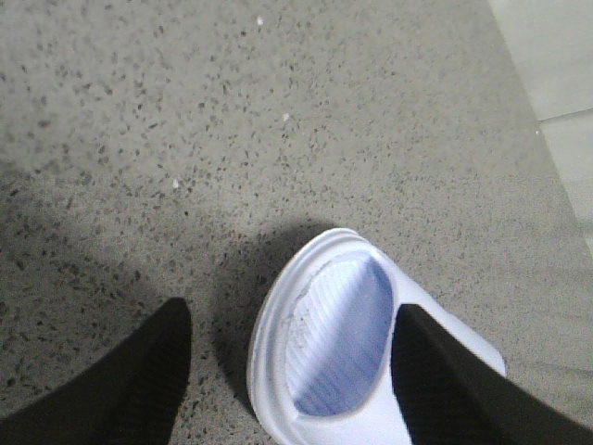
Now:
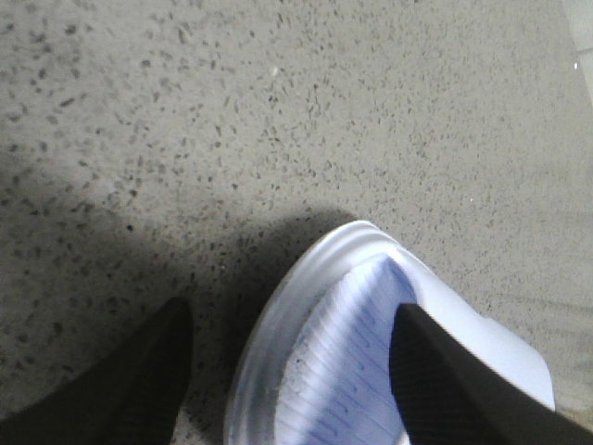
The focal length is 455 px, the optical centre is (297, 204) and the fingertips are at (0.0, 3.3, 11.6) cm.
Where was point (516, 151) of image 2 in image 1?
[483, 198]
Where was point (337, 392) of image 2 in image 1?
[332, 355]
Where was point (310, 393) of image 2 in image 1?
[311, 354]
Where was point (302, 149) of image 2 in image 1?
[305, 174]
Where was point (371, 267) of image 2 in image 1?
[356, 261]
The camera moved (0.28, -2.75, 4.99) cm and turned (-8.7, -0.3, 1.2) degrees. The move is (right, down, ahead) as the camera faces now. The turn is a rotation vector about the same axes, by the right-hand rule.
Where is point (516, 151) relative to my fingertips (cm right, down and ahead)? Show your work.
In image 1: (483, 198)
Lens distortion: small
With the camera's turn undone = (483, 198) rotated by (8.7, 0.3, -1.2) degrees = (488, 124)
Parallax in x = 488 - 516 = -28 px
Pixels from centre = 488 - 297 = 191 px
Depth = (focal length · move right - pixels from centre · move ahead) / parallax = (455 · 0.28 - 191 · 4.99) / (-28) = (127.4 - 953.09) / (-28) = -825.69 / (-28) = 29.5 cm
Right of the camera = (x - centre x) · depth / focal length = (516 - 297) · 29.5 / 455 = 14.2 cm
Down from the camera = (y - centre y) · depth / focal length = (151 - 204) · 29.5 / 455 = -3.4 cm
From the fingertips = (right, down, depth) - fingertips = (14.2, -3.4, 29.5) - (0.0, 3.3, 11.6) = (14.2, -6.7, 17.9) cm
Between the fingers? no
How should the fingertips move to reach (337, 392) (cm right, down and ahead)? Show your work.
In image 1: (332, 355)
Lens distortion: small
With the camera's turn undone = (332, 355) rotated by (8.7, 0.3, -1.2) degrees = (335, 281)
Parallax in y = 281 - 392 = -111 px
Pixels from centre = 281 - 204 = 77 px
Depth = (focal length · move down - pixels from centre · move ahead) / parallax = (455 · (-2.75) - 77 · 4.99) / (-111) = (-1251.25 - 384.23) / (-111) = -1635.48 / (-111) = 14.7 cm
Right of the camera = (x - centre x) · depth / focal length = (337 - 297) · 14.7 / 455 = 1.3 cm
Down from the camera = (y - centre y) · depth / focal length = (392 - 204) · 14.7 / 455 = 6.1 cm
From the fingertips = (right, down, depth) - fingertips = (1.3, 6.1, 14.7) - (0.0, 3.3, 11.6) = (1.3, 2.8, 3.1) cm
Between the fingers? no
